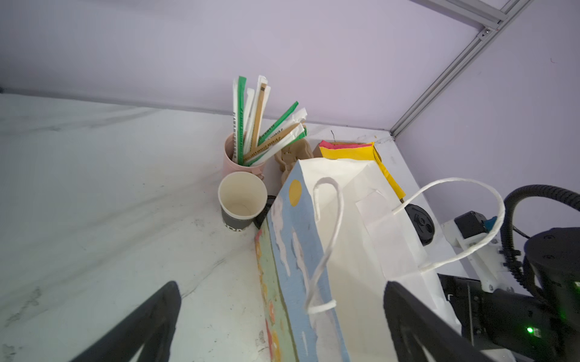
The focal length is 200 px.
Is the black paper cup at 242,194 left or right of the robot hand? left
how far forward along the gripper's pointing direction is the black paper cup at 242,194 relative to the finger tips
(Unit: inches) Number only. 11.6
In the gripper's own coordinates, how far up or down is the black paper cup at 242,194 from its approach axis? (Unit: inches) 4.9 down
